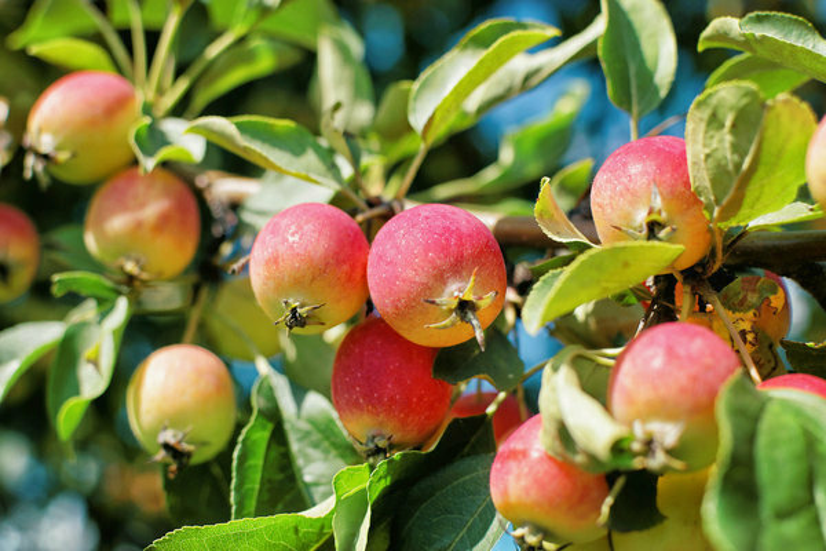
- the apple stem at (731, 331) measured length: 3.4 cm.
- the ripe red apple at (672, 391) physical width: 3.7 cm.
- the apple stem at (731, 331) span across: 0.2 cm.
- point-to-point distance the sunlit leaf at (467, 72)–the ripe red apple at (672, 391): 14.4 cm.
- larger camera distance the apple stem at (731, 331) or the sunlit leaf at (467, 72): The sunlit leaf.
